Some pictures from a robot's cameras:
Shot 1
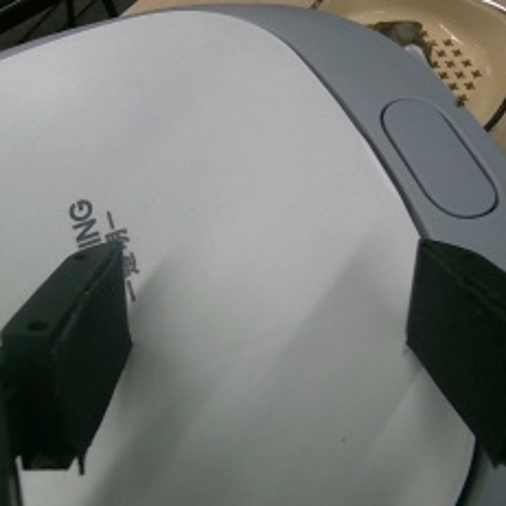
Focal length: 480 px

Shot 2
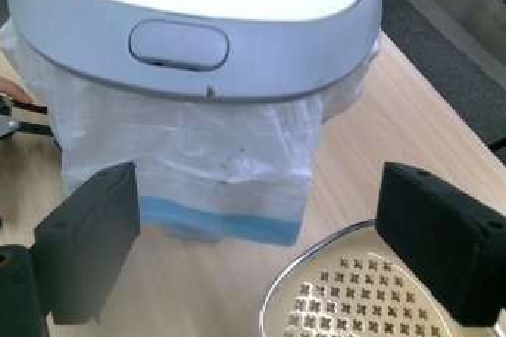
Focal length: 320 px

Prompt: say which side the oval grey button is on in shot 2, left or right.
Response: left

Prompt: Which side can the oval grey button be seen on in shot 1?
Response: right

